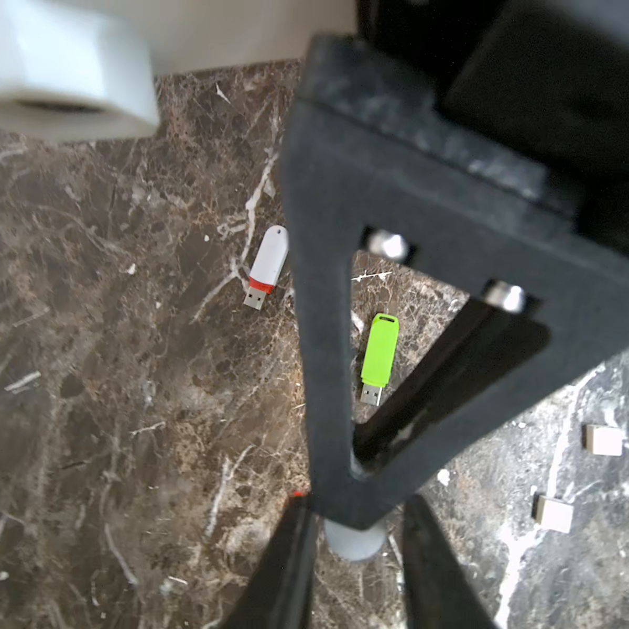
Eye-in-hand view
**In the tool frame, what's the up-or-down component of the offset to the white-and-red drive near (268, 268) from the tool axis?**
Up: 7 mm

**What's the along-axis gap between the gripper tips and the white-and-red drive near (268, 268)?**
Approximately 164 mm

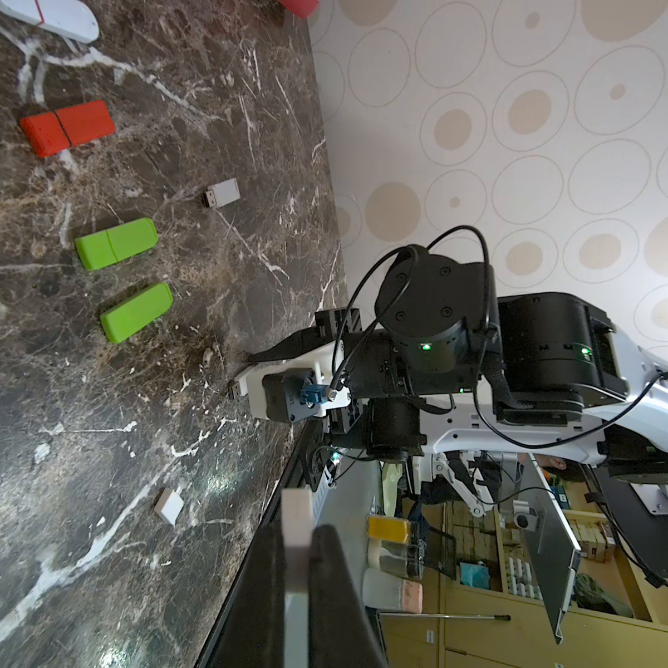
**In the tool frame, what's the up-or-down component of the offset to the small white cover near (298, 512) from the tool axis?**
Up: 8 mm

